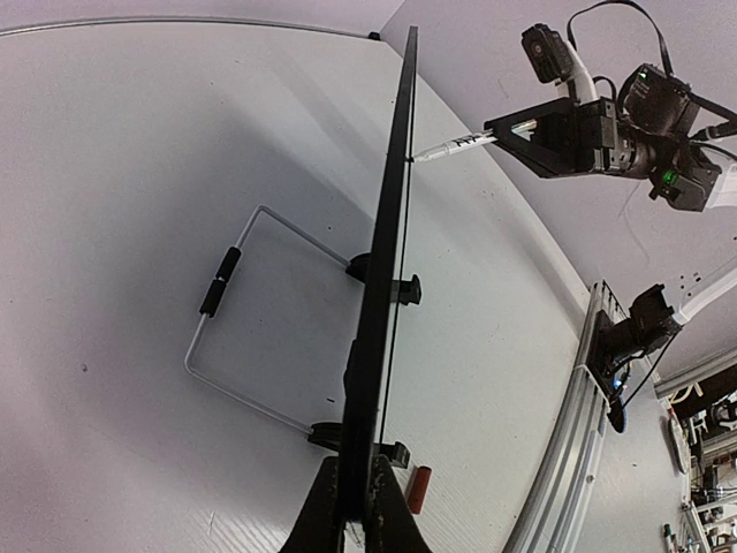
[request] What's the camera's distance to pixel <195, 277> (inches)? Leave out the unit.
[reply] 10.5
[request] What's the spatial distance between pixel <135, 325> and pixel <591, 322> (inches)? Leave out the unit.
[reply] 27.0
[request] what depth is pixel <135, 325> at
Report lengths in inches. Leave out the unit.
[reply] 8.8
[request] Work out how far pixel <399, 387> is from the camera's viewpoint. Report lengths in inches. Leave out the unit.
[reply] 12.6
